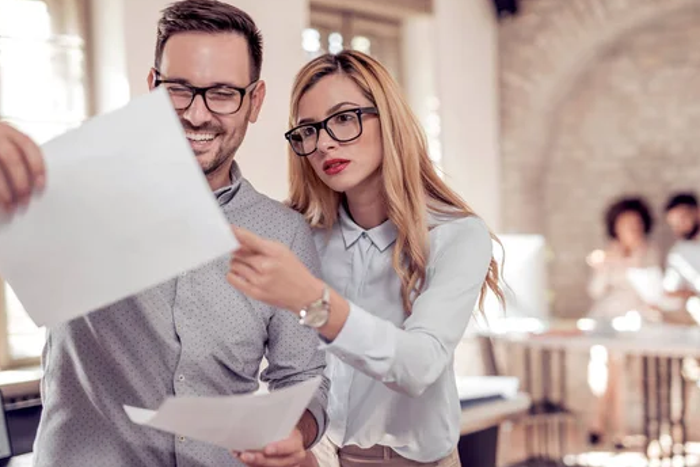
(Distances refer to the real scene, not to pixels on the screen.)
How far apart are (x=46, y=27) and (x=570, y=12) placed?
3908 millimetres

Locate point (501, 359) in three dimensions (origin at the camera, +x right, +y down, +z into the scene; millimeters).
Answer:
(1138, 944, 7197)

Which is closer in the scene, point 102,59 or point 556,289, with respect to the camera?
point 102,59

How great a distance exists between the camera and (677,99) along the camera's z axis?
23.1 feet

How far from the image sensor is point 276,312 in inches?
58.1

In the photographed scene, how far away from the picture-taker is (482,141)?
7.08m

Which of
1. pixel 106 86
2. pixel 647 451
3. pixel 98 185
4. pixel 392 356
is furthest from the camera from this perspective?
pixel 647 451

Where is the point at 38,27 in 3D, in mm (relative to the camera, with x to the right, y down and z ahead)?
(-1439, -950, 4436)

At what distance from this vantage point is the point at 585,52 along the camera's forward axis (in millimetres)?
7020

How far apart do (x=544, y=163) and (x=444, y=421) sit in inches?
235

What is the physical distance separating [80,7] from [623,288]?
403 cm

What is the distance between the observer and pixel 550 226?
7.60 metres

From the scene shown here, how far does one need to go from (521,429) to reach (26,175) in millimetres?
6442

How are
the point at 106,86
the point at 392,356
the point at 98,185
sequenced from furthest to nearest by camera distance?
1. the point at 106,86
2. the point at 392,356
3. the point at 98,185

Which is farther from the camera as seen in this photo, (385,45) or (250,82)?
(385,45)

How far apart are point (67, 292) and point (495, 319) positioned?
4902 millimetres

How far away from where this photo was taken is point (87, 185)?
1035 millimetres

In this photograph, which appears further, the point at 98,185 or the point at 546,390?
the point at 546,390

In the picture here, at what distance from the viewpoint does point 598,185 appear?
24.2 feet

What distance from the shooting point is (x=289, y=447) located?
1213 mm

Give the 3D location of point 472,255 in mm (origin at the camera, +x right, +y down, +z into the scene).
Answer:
(209, 38, 1628)

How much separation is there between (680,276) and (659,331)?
4.12 feet

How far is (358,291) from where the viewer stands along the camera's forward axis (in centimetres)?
175
